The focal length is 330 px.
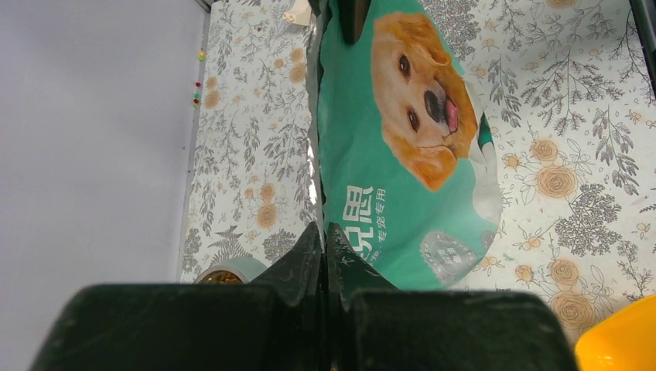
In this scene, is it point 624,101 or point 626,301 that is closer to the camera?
point 626,301

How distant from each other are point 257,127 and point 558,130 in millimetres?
464

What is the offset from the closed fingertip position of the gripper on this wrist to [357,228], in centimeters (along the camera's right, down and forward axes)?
(1.5, 0.0, 0.7)

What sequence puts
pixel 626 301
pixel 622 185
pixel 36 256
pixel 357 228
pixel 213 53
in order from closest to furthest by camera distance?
1. pixel 357 228
2. pixel 626 301
3. pixel 622 185
4. pixel 36 256
5. pixel 213 53

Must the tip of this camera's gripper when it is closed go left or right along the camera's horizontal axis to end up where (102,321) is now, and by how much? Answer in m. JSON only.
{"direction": "left", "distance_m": 0.020}

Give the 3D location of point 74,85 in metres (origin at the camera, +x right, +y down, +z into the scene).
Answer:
(-0.384, -0.156, 0.496)

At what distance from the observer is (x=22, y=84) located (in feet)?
1.431

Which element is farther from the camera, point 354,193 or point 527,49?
point 527,49

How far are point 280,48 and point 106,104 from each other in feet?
1.039

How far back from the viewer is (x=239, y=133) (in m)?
0.626

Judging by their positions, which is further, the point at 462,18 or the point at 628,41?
the point at 462,18

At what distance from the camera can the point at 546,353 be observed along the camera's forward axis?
0.030m

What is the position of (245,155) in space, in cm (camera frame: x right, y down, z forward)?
(-15.3, -6.1, 60.8)

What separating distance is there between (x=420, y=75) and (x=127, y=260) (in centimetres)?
54.6

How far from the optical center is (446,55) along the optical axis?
23.4 centimetres

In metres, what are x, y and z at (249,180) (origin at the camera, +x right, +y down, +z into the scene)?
(-0.142, -0.015, 0.591)

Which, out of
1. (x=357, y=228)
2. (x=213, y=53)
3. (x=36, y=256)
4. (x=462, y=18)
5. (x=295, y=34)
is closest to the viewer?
(x=357, y=228)

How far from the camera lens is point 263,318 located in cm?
3.6

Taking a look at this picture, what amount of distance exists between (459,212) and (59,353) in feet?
0.769

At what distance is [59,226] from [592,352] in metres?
0.658

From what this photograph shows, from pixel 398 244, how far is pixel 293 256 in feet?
0.320

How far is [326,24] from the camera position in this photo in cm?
13.1

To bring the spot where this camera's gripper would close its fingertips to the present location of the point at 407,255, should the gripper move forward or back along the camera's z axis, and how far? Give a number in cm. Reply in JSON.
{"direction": "forward", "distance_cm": 4.5}

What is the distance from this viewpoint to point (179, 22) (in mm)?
708

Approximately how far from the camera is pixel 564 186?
1.291ft

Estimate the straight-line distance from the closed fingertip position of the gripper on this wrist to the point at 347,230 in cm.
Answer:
1.1

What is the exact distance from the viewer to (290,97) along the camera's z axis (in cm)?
59.7
